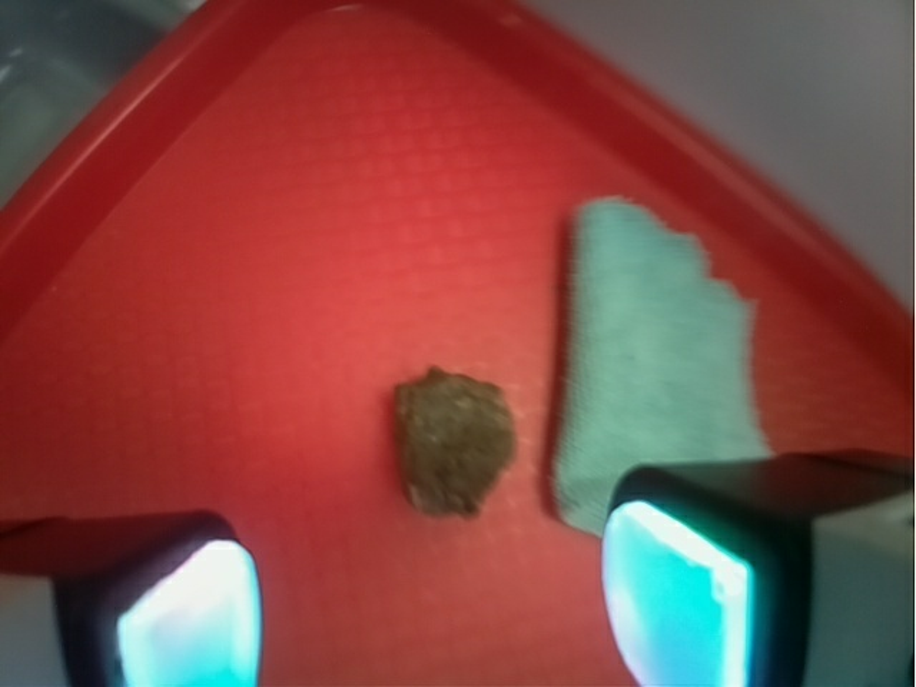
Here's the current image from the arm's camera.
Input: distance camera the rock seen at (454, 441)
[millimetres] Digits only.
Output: 122
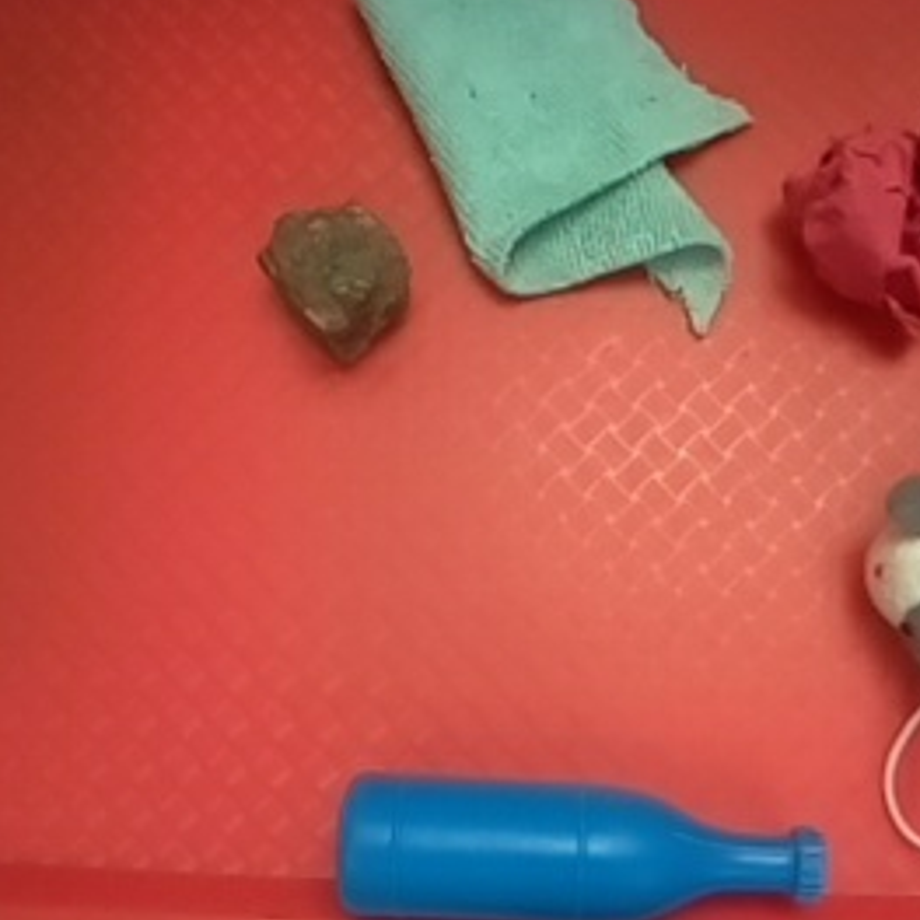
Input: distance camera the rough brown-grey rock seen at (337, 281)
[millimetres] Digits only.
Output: 255
